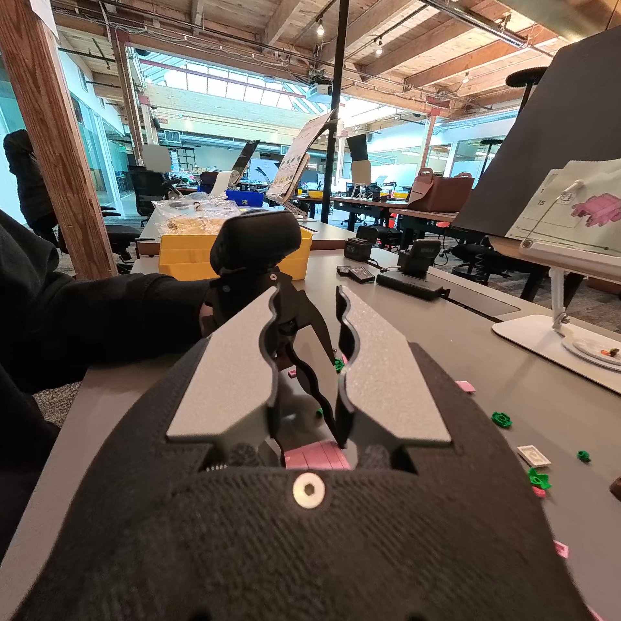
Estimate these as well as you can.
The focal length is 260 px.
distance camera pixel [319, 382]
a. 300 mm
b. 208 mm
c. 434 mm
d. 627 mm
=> b. 208 mm
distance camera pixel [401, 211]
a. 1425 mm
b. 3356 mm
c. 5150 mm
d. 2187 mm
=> d. 2187 mm
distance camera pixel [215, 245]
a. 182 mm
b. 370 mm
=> a. 182 mm
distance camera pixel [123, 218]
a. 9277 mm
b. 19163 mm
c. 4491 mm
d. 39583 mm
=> c. 4491 mm
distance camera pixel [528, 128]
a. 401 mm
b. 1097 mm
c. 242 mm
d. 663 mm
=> a. 401 mm
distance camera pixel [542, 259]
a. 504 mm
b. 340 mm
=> b. 340 mm
